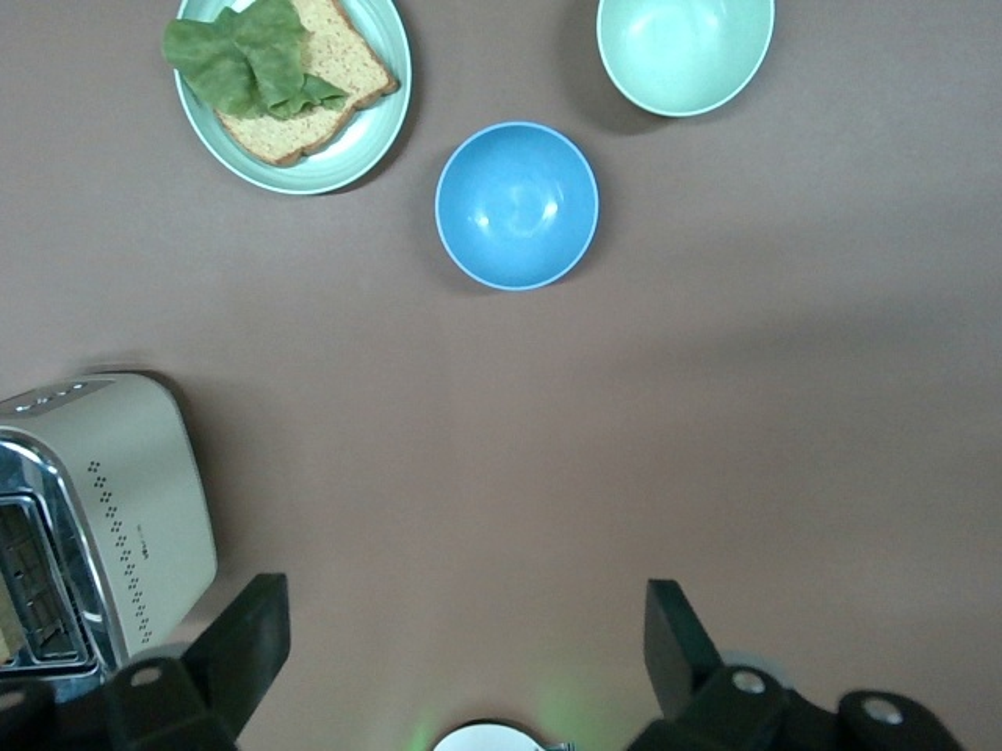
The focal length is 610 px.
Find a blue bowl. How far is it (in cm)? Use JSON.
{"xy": [517, 204], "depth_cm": 54.8}
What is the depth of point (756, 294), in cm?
56.8
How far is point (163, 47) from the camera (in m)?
0.482
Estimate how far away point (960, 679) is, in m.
0.681
